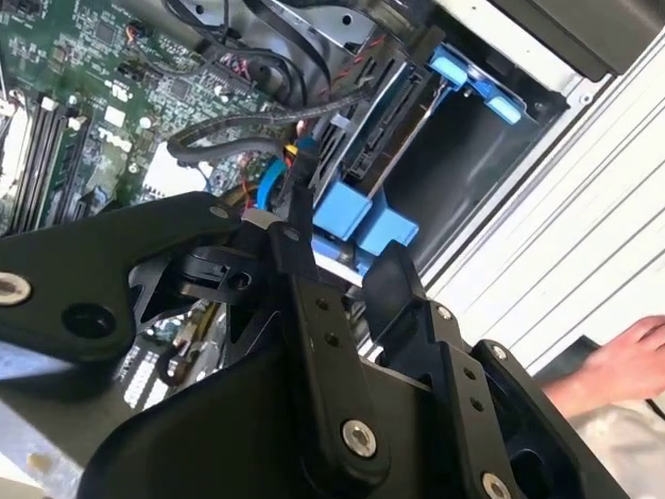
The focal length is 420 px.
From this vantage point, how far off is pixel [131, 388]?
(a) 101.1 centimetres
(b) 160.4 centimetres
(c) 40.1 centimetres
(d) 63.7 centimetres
(c) 40.1 centimetres
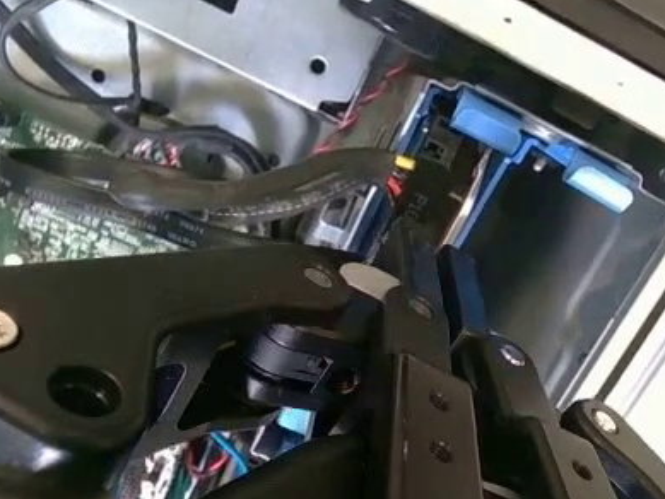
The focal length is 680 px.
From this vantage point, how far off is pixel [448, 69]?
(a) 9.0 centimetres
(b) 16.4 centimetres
(b) 16.4 centimetres
